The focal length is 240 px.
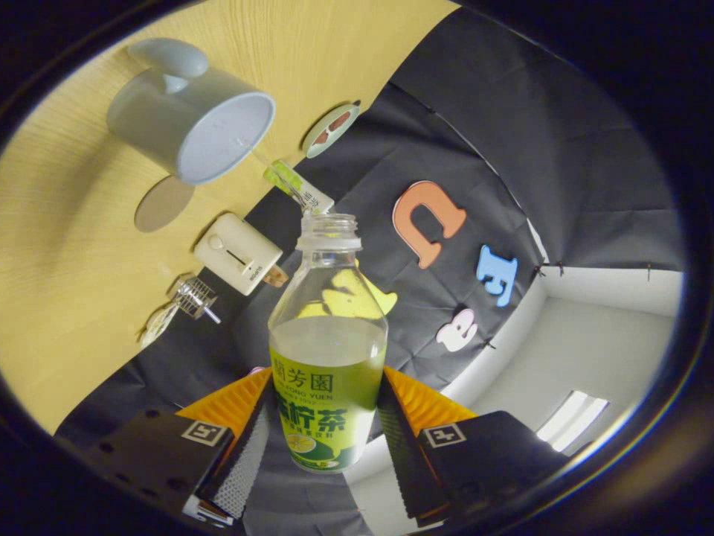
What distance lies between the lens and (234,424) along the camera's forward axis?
6.8 cm

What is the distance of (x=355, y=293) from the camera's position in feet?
0.353

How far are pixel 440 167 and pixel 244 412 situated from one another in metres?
0.959

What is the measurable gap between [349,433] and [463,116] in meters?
1.056

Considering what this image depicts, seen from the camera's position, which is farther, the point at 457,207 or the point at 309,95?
the point at 457,207

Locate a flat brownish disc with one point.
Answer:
[164,203]

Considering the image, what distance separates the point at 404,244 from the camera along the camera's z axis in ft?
2.758

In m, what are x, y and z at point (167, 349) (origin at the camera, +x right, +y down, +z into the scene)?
(-0.713, 0.359, 0.648)

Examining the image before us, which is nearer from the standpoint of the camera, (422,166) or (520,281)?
(422,166)

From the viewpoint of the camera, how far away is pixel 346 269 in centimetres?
11.1

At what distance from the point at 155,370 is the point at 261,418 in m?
1.023

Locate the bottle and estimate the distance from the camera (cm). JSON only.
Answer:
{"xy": [328, 350], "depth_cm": 9.5}

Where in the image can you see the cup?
(190,119)

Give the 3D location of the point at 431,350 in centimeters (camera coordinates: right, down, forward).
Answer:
(35.0, 42.9, 101.1)

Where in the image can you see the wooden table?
[71, 298]

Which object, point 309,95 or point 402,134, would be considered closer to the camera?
point 309,95

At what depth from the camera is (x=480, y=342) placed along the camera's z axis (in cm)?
113.1

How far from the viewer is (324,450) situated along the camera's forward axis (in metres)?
0.098

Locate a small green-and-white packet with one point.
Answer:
(298, 187)

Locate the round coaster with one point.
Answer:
(332,129)

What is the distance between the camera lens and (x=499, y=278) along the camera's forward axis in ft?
3.472

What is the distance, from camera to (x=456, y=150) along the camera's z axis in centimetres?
80.2

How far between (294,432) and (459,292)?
1005mm
